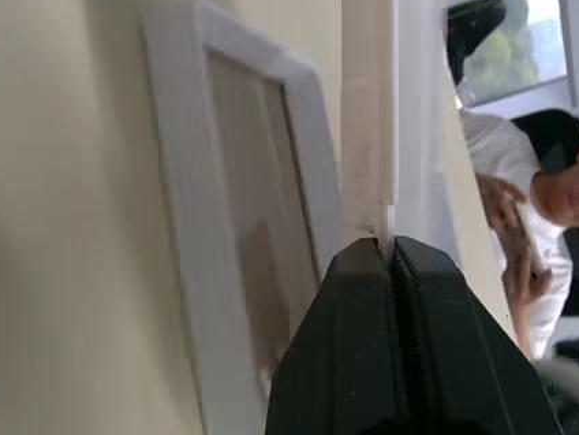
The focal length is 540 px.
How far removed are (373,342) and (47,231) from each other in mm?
95

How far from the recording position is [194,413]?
0.159m

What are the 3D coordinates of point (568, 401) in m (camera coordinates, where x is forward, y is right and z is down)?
(0.204, 0.110, 0.073)

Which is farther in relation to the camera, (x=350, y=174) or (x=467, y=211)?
(x=467, y=211)

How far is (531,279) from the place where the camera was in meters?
0.903

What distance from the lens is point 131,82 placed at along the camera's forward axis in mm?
169

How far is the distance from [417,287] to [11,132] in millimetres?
104

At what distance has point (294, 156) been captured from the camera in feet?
0.819

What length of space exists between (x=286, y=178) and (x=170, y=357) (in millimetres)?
106

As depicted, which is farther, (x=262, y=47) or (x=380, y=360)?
(x=262, y=47)

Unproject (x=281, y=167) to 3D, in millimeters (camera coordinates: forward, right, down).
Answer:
(238, -3, -22)

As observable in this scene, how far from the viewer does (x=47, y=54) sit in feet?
0.473

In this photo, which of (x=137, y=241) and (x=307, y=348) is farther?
(x=137, y=241)

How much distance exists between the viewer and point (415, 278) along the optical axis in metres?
0.075

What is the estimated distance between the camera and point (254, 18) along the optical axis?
0.817 ft

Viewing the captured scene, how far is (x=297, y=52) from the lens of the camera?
27.3 centimetres

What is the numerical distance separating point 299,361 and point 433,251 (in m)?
0.030

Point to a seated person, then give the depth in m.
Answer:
(564,219), 1.020 m
